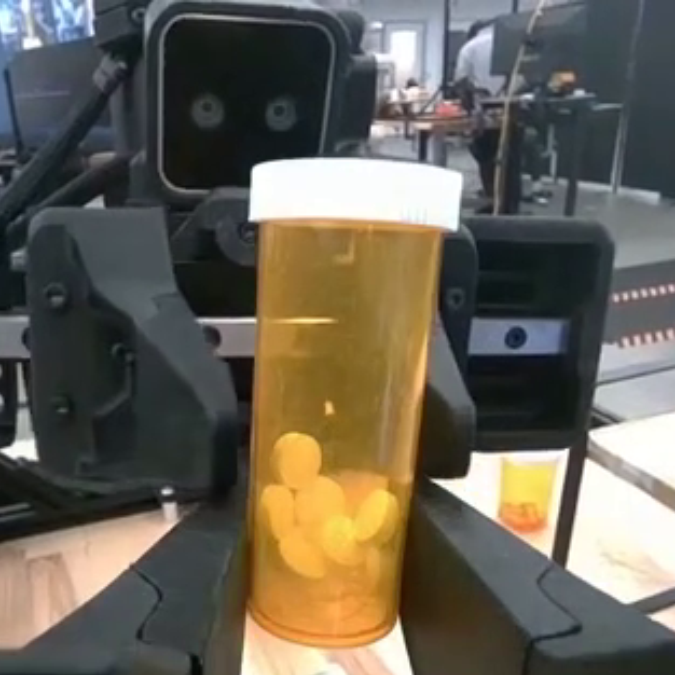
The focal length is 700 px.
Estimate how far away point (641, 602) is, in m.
0.460
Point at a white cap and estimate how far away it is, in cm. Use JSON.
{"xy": [339, 186], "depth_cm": 8.1}
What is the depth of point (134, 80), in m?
0.235
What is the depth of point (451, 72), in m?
4.332
